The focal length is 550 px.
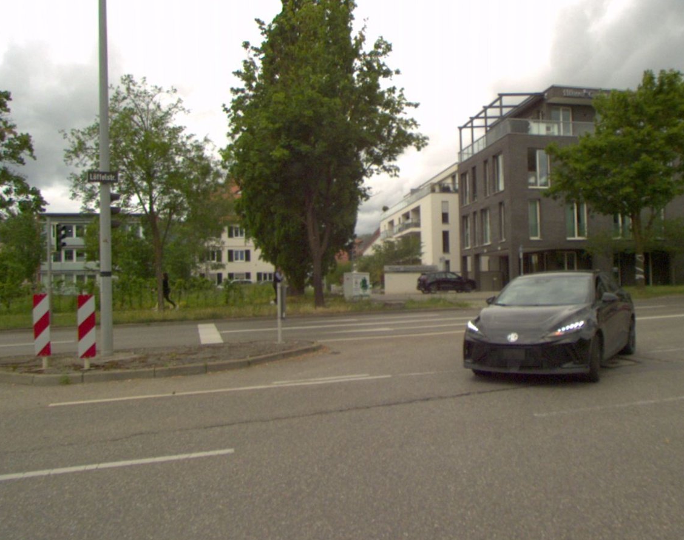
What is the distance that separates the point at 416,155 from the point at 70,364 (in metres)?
15.2

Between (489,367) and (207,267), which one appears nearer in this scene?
(489,367)

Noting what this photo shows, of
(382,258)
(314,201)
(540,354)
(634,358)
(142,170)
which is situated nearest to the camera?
(540,354)

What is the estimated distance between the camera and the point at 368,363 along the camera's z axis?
10270mm

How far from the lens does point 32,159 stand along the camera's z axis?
20.1 metres

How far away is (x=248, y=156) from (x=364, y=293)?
34.7 ft

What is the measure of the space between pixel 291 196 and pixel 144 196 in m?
5.16

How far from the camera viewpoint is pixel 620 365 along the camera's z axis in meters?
8.41

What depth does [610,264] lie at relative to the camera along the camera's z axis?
109 ft

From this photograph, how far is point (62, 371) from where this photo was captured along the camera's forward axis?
31.6 feet

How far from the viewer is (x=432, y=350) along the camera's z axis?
10.6 m

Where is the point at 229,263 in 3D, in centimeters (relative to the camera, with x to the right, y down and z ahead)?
(-1264, -72, 6586)

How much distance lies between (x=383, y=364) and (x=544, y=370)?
2.99 metres

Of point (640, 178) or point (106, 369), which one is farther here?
point (640, 178)

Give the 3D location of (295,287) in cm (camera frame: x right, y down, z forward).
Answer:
(-265, 112, 3551)

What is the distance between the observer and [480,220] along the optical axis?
134 feet

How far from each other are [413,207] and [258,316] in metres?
42.3

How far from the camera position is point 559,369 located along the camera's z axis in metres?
7.17

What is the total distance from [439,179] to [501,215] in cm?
2283

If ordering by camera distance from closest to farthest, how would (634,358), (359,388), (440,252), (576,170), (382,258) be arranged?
(359,388), (634,358), (576,170), (382,258), (440,252)

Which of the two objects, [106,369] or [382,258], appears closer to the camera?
[106,369]

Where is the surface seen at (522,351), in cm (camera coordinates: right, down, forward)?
(253, 113, 740)

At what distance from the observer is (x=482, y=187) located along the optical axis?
132ft
